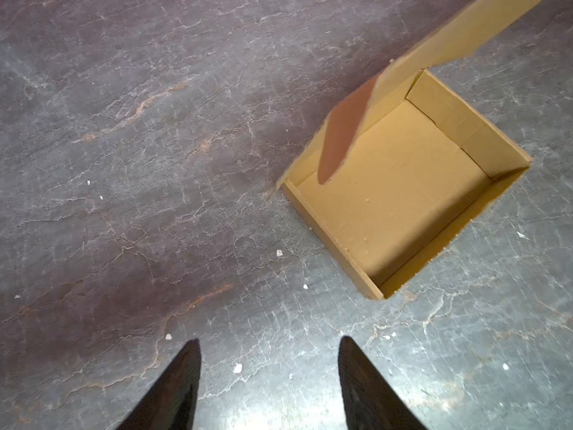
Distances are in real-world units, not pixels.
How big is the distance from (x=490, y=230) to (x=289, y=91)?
0.28 metres

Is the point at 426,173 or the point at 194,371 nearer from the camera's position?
the point at 194,371

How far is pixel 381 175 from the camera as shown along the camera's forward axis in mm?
294

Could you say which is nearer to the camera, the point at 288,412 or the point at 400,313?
the point at 288,412

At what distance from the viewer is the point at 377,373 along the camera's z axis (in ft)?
0.25

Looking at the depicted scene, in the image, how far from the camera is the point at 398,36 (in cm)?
34.9

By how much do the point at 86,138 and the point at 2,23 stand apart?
0.29m

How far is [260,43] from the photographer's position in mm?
349

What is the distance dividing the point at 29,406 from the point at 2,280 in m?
0.14

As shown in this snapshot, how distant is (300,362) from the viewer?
0.24 meters

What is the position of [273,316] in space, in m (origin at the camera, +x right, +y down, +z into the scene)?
(-0.014, 0.100, 0.255)

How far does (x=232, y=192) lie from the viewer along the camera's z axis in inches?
11.43

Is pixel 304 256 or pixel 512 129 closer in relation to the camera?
pixel 304 256

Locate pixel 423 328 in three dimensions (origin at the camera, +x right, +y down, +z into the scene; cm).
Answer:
(13.5, 10.6, 25.3)

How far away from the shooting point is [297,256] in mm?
271

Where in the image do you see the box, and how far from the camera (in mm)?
[401,194], 288 mm

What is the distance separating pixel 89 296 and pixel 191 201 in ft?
0.49

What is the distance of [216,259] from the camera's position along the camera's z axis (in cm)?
27.0
